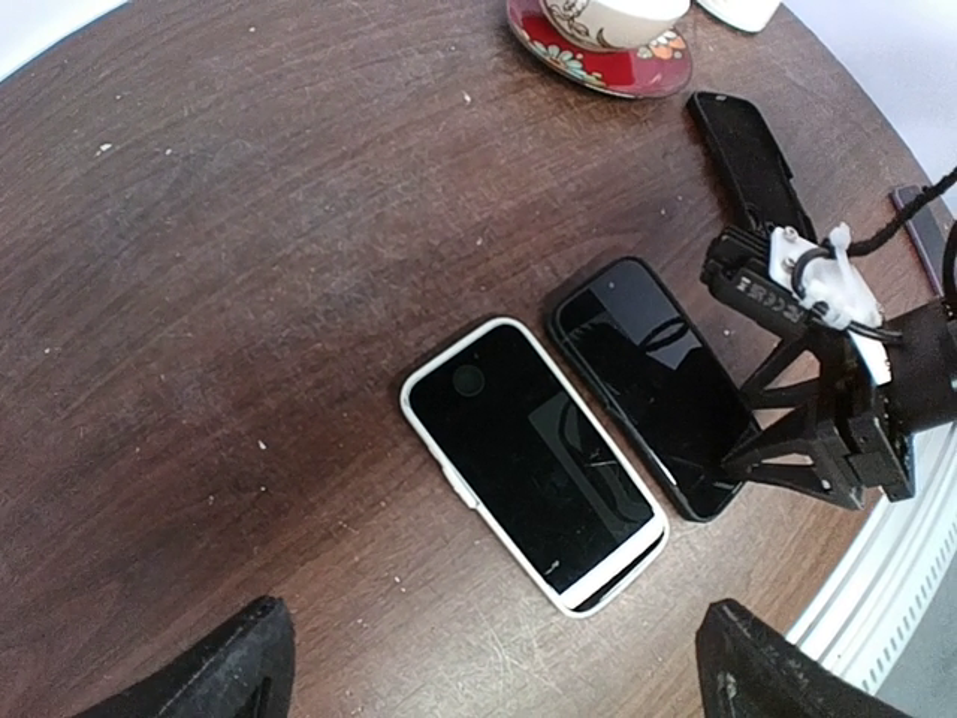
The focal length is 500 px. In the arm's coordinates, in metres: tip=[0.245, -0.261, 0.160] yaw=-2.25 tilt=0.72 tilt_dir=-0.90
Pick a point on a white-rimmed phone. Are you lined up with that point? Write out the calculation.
White-rimmed phone: pixel (519, 448)
Where the gripper would land if it went straight down: (437, 563)
Error right in the picture ≈ 0.038 m
Error up in the picture ≈ 0.058 m
Picture right, in the arm's axes = (cos(yaw), sin(yaw)) = (cos(-2.25), sin(-2.25)) = (-0.628, -0.778)
Picture up, in the arm's axes = (-sin(yaw), cos(yaw)) = (0.778, -0.628)
Move = error right × picture right + error up × picture up = 0.038 × (-0.628, -0.778) + 0.058 × (0.778, -0.628) = (0.021, -0.066) m
Goal = tip + move = (0.245, -0.261) + (0.021, -0.066) = (0.266, -0.327) m
Distance to move = √(0.021² + (-0.066)²) = 0.069 m
Lined up (within 0.02 m)? 0.069 ≥ 0.02, so no
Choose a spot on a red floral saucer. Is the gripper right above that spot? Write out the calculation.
Red floral saucer: pixel (652, 71)
Where the gripper would land if it went straight down: (437, 563)
Error right in the picture ≈ 0.150 m
Error up in the picture ≈ 0.350 m
Picture right, in the arm's axes = (cos(yaw), sin(yaw)) = (cos(-2.25), sin(-2.25)) = (-0.628, -0.778)
Picture up, in the arm's axes = (-sin(yaw), cos(yaw)) = (0.778, -0.628)
Move = error right × picture right + error up × picture up = 0.150 × (-0.628, -0.778) + 0.350 × (0.778, -0.628) = (0.178, -0.337) m
Goal = tip + move = (0.245, -0.261) + (0.178, -0.337) = (0.423, -0.598) m
Distance to move = √(0.178² + (-0.337)²) = 0.381 m
Lined up (within 0.02 m)? 0.381 ≥ 0.02, so no
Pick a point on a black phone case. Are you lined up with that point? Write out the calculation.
Black phone case: pixel (755, 172)
Where the gripper would land if it went straight down: (437, 563)
Error right in the picture ≈ 0.234 m
Error up in the picture ≈ 0.272 m
Picture right, in the arm's axes = (cos(yaw), sin(yaw)) = (cos(-2.25), sin(-2.25)) = (-0.628, -0.778)
Picture up, in the arm's axes = (-sin(yaw), cos(yaw)) = (0.778, -0.628)
Move = error right × picture right + error up × picture up = 0.234 × (-0.628, -0.778) + 0.272 × (0.778, -0.628) = (0.065, -0.353) m
Goal = tip + move = (0.245, -0.261) + (0.065, -0.353) = (0.310, -0.614) m
Distance to move = √(0.065² + (-0.353)²) = 0.359 m
Lined up (within 0.02 m)? 0.359 ≥ 0.02, so no
